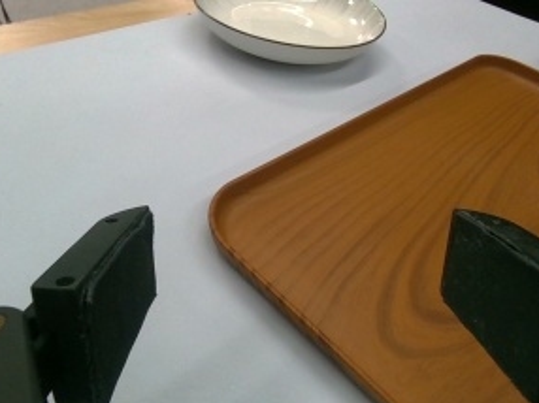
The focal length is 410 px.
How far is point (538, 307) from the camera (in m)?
0.07
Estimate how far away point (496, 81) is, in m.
0.39
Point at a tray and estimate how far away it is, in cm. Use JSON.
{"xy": [500, 144], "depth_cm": 31.1}
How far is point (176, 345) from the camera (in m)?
0.17
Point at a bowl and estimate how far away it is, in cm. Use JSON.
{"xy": [298, 32], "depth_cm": 40.7}
